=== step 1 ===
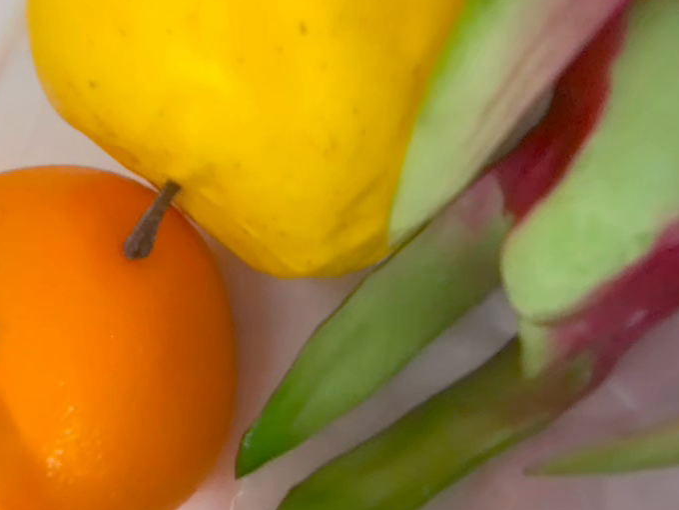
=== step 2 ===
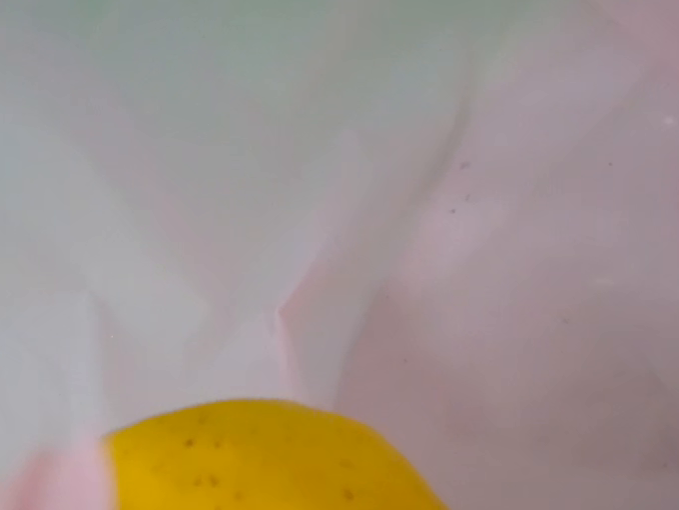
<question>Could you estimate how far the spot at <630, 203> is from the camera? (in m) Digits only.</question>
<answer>0.17</answer>
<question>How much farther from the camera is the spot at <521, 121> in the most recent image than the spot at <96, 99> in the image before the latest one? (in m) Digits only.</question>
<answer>0.09</answer>
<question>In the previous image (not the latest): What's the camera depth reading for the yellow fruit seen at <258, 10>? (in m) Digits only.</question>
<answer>0.08</answer>
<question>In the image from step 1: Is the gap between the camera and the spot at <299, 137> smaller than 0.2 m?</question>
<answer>yep</answer>
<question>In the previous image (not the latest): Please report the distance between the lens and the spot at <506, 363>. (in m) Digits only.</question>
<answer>0.12</answer>
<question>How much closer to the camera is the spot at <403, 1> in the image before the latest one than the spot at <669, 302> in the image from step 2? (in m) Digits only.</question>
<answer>0.08</answer>
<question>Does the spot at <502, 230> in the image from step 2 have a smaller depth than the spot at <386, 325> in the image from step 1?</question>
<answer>nope</answer>
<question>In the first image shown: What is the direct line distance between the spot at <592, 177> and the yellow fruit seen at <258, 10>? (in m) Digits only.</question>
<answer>0.04</answer>
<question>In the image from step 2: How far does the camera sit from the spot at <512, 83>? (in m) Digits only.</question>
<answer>0.19</answer>
